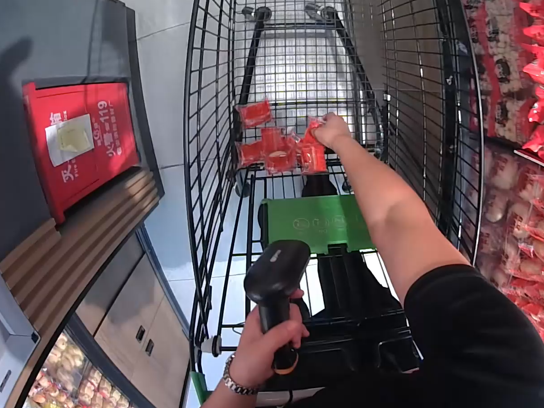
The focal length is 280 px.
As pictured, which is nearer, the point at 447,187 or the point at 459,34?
the point at 459,34

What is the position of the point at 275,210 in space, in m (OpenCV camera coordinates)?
(0.008, 0.014, 0.578)

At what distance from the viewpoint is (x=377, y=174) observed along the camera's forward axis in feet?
1.369

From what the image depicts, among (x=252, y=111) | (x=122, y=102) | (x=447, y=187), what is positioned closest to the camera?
(x=447, y=187)

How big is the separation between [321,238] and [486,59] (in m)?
0.451

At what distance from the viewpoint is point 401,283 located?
0.913 ft

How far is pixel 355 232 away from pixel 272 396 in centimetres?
33.9

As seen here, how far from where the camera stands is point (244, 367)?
0.932ft

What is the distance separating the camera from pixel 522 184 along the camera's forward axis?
0.287m

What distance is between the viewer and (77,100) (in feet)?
2.019

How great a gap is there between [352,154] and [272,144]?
24.9cm

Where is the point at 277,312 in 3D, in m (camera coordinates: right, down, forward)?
(0.004, 0.126, 0.307)

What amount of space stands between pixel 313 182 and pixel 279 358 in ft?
2.764

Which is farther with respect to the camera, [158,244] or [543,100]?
[158,244]

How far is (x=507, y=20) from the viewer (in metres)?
0.220

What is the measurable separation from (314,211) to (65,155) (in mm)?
660

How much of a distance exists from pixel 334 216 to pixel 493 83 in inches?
15.90

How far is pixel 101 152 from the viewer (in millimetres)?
762

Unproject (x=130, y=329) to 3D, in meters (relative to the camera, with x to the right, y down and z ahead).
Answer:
(-0.589, 0.503, 0.942)

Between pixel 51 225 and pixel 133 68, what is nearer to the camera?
pixel 51 225

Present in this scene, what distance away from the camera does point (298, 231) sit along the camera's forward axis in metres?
0.538

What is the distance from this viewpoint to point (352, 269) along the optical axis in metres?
0.476

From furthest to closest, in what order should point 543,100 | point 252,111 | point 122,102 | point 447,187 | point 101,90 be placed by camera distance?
point 122,102
point 101,90
point 252,111
point 447,187
point 543,100
